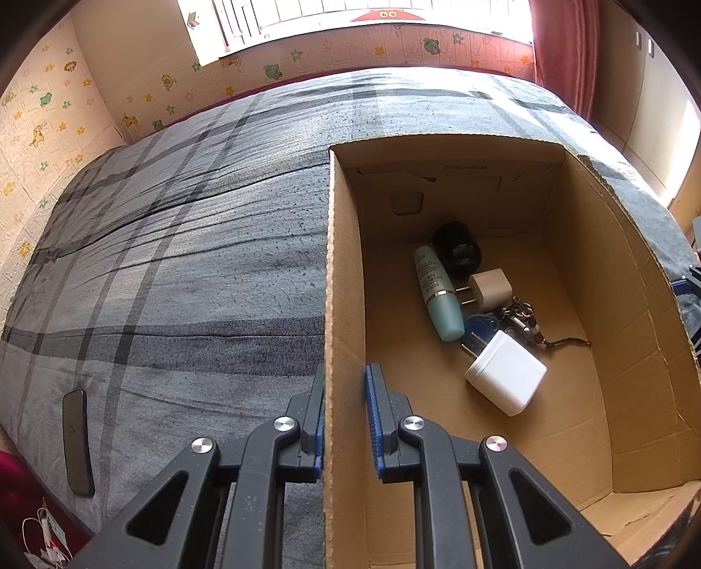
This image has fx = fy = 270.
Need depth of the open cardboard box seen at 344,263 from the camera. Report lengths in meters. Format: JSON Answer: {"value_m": 0.134}
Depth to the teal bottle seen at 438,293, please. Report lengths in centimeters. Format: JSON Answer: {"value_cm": 19.9}
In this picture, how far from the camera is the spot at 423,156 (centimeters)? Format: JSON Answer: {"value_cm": 18.2}
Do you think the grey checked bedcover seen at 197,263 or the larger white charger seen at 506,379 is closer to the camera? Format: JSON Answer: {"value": "larger white charger"}
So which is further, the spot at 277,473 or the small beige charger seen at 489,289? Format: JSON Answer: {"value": "small beige charger seen at 489,289"}
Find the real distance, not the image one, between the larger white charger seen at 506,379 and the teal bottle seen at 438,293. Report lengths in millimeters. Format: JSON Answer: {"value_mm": 83}
